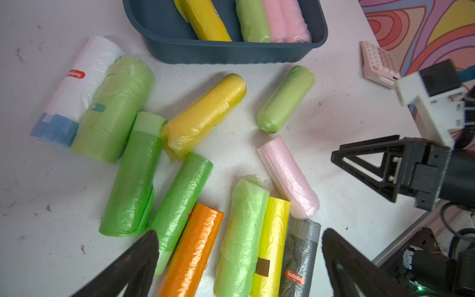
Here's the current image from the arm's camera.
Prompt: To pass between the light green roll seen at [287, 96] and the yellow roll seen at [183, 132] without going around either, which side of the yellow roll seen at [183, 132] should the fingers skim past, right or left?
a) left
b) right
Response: b

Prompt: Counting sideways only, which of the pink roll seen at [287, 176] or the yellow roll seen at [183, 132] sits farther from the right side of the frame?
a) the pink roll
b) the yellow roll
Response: b

